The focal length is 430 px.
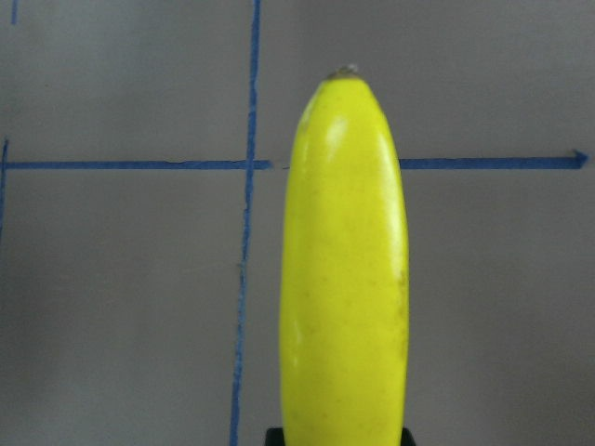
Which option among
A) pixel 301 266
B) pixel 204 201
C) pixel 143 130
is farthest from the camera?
pixel 143 130

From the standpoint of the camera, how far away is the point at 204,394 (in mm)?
474

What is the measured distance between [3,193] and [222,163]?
14.38 inches

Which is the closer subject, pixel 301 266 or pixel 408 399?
pixel 301 266

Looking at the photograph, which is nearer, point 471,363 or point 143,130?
point 471,363

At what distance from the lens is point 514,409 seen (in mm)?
361

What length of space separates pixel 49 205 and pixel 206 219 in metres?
0.251

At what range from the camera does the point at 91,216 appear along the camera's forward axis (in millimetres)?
547

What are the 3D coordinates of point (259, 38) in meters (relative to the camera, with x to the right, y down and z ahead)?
(-0.042, -0.199, 0.466)

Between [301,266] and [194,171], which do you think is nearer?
[301,266]

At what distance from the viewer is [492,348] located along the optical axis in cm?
36.9

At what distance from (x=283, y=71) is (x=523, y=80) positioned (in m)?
0.230

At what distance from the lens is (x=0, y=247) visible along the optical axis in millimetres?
610

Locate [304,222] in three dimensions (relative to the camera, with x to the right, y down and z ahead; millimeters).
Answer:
(2, 0, 112)

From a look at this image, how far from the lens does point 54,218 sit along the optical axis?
0.572 meters

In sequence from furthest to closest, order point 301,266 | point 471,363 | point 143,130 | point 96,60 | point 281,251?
point 96,60 → point 143,130 → point 281,251 → point 471,363 → point 301,266

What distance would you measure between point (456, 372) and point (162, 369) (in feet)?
1.055

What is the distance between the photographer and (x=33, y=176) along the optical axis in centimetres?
59.0

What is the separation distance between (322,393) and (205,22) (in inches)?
19.09

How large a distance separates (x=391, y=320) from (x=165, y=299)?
1.425 ft

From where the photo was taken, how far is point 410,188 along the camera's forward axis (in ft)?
1.312

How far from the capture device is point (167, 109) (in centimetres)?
50.9

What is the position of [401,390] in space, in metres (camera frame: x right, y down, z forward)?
(0.027, 0.044, 0.112)
